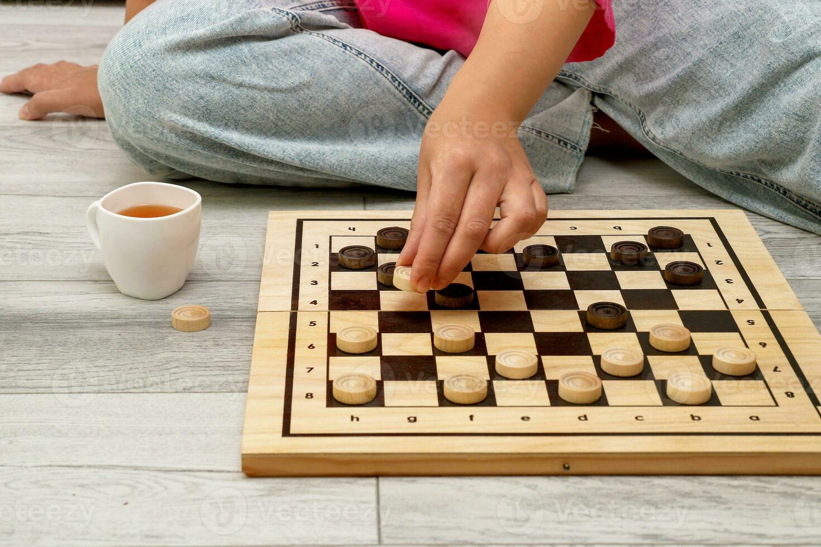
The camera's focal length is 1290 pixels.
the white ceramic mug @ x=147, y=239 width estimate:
75 mm
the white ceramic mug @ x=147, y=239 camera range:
798 mm
